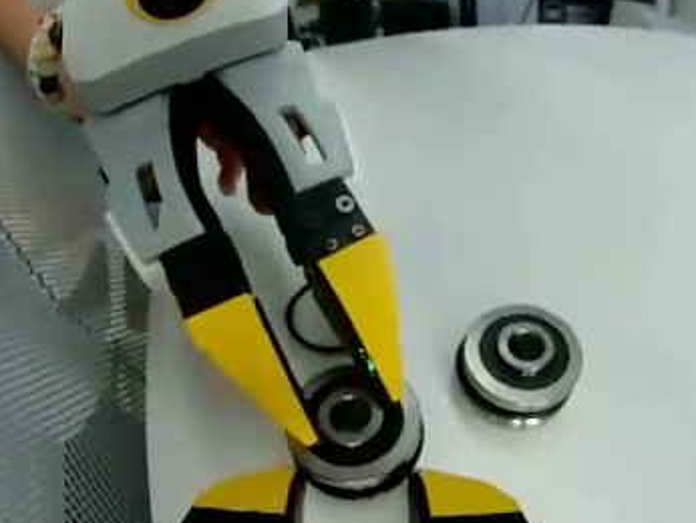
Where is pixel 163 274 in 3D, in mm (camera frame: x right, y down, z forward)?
(-57, 4, 122)

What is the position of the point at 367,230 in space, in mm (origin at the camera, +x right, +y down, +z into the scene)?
(6, -9, 127)

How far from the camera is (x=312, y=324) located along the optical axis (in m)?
0.18

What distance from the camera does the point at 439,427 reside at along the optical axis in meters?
0.14

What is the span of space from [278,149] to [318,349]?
79 millimetres

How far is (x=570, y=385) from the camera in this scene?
4.74 inches

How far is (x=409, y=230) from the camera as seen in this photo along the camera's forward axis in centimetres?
21.5

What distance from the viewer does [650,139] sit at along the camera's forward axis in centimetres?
26.7

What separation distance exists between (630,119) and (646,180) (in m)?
0.11

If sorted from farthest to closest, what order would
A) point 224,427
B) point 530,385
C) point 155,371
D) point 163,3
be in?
point 155,371
point 224,427
point 530,385
point 163,3

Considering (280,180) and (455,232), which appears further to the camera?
(455,232)

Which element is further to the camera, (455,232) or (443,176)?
(443,176)

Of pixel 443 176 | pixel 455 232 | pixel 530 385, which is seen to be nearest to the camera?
pixel 530 385

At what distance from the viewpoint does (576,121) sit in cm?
29.5

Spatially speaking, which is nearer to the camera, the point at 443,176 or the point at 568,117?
the point at 443,176

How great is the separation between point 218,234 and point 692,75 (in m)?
0.65

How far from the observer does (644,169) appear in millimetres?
236

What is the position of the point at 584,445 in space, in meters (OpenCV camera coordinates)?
(0.080, 0.063, 0.119)

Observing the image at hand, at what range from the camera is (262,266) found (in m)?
0.21

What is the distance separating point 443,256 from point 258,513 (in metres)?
0.15

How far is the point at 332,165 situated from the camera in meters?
0.13

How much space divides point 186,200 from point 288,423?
73 mm

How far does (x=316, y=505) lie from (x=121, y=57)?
15.3cm
